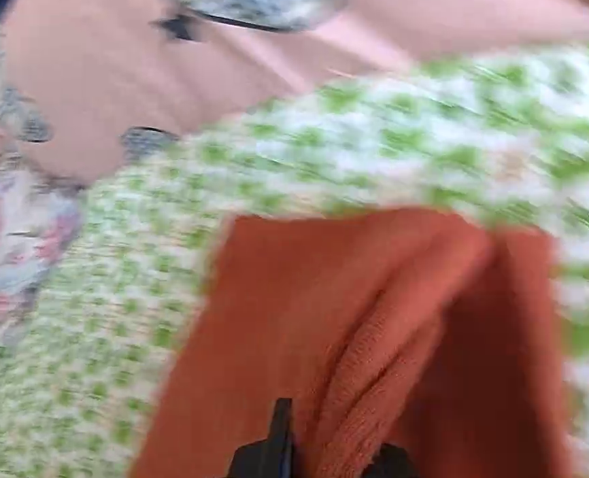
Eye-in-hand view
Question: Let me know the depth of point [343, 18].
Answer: Close to 11.4 inches.

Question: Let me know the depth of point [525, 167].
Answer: Close to 8.7 inches.

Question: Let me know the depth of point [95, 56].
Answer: Close to 15.9 inches.

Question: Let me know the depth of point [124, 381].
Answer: Close to 13.6 inches.

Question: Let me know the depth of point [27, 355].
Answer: Close to 21.0 inches.

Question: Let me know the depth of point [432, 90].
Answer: Close to 10.7 inches.

